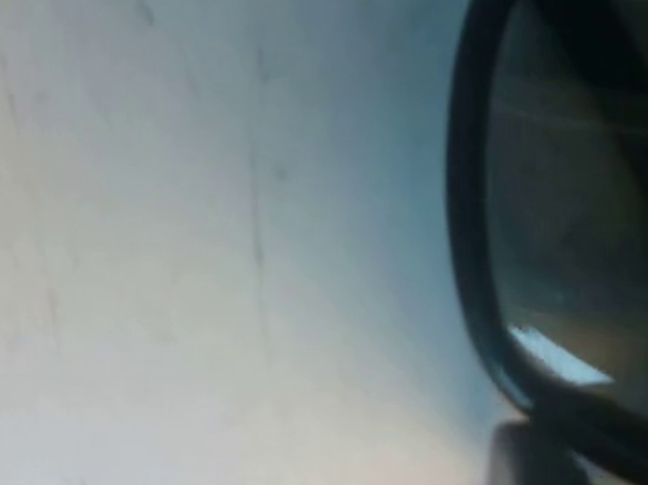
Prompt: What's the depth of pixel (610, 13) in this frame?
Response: 12.5 cm

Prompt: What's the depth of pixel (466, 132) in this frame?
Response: 13.0 cm

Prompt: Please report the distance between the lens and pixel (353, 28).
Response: 12.9 cm

